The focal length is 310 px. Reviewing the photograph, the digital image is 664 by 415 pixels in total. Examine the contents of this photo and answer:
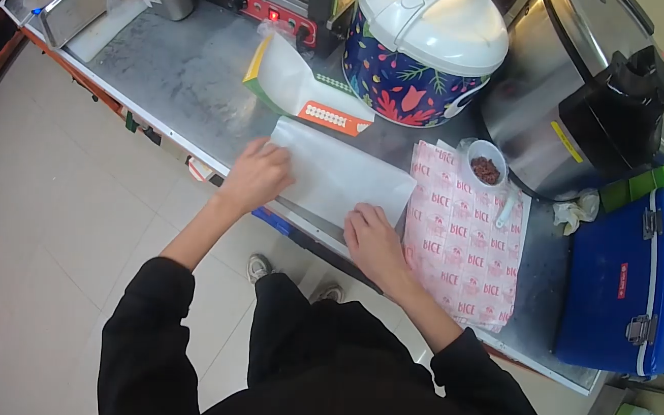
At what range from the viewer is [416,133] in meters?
0.57

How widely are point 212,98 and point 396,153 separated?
353 mm

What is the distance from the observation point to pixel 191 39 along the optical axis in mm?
549

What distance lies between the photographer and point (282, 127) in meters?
0.50

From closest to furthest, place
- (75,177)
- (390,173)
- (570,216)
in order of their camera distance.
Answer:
(390,173) < (570,216) < (75,177)

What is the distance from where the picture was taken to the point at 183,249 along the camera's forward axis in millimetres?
356

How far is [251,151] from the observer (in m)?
0.43

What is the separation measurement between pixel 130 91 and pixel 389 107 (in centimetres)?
50.0

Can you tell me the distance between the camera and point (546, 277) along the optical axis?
53.1 centimetres

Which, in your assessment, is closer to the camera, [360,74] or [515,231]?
[360,74]

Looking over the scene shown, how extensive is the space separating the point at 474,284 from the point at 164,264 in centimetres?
48.1

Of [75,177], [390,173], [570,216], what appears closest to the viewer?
[390,173]

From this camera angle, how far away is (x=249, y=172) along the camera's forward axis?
1.326 feet

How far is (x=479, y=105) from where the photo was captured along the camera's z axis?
53.7cm

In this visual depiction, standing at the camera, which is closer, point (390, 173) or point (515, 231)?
point (390, 173)

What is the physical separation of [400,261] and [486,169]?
250mm

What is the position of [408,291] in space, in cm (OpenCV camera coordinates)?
(10.0, 11.0, 39.1)

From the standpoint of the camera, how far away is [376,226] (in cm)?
42.8

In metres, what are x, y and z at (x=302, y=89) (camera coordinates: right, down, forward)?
(-0.050, -0.211, 0.532)

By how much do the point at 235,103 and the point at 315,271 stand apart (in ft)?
3.17

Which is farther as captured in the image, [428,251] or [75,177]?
[75,177]

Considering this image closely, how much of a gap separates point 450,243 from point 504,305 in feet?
0.54

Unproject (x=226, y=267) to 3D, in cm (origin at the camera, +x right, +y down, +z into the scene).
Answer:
(-43.2, 25.4, 122.7)
